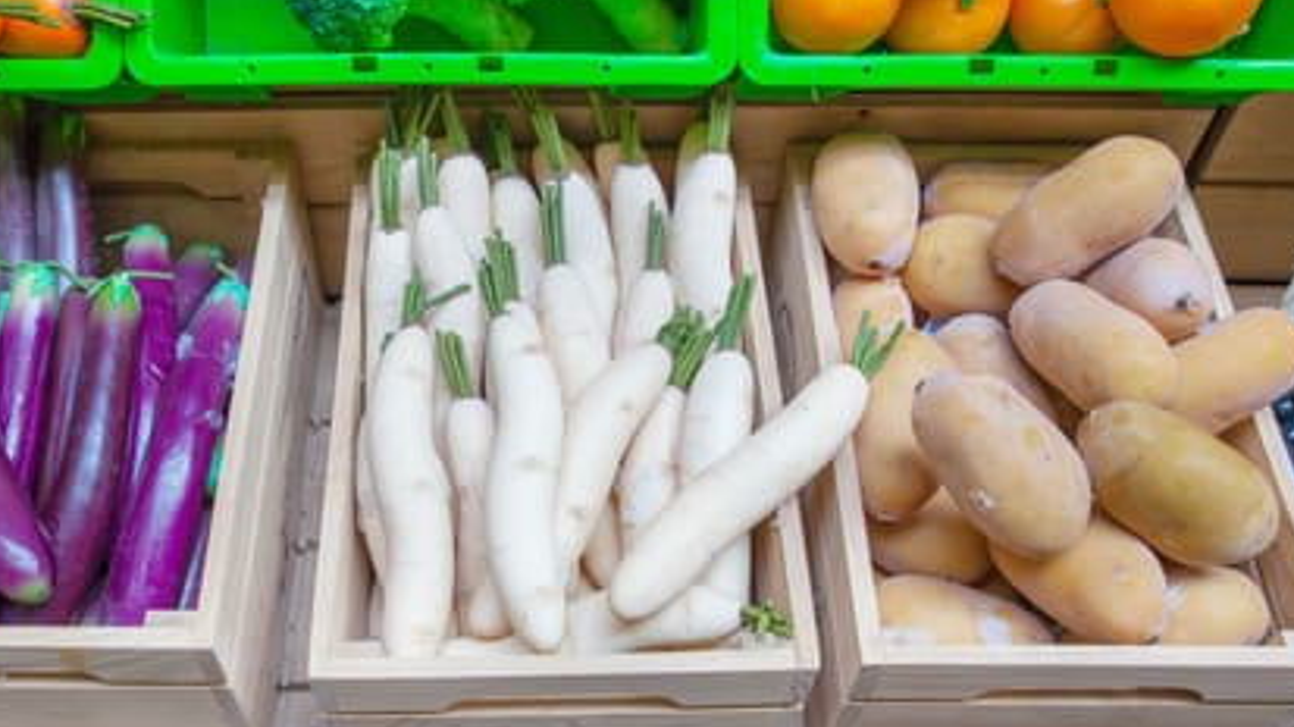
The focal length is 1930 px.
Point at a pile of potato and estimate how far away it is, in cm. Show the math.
Pixel: (1054, 396)
Opposite edges: (897, 139), (1167, 640)
Size in pixels = √((1167 − 897)² + (640 − 139)²) = 569 px
Actual size ≈ 32.4 cm
Depth = focal length × actual size ÷ size in pixels = 1930 × 32.4 ÷ 569 = 109.9 cm
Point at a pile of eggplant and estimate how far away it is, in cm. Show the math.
Pixel: (36, 399)
Opposite edges: (17, 618), (61, 111)
Size in pixels = √((61 − 17)² + (618 − 111)²) = 509 px
Actual size ≈ 30.6 cm
Depth = focal length × actual size ÷ size in pixels = 1930 × 30.6 ÷ 509 = 116.0 cm
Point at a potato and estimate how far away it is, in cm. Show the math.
Pixel: (1179, 484)
Opposite edges: (1082, 421), (1270, 543)
Size in pixels = √((1270 − 1082)² + (543 − 421)²) = 224 px
Actual size ≈ 12.1 cm
Depth = focal length × actual size ÷ size in pixels = 1930 × 12.1 ÷ 224 = 104.3 cm
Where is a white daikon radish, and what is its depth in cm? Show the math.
Pixel: (521, 459)
Opposite edges: (506, 242), (537, 650)
Size in pixels = √((537 − 506)² + (650 − 242)²) = 409 px
Actual size ≈ 22.6 cm
Depth = focal length × actual size ÷ size in pixels = 1930 × 22.6 ÷ 409 = 106.6 cm
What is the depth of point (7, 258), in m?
1.24
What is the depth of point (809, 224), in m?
1.23
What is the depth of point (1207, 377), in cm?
109.8
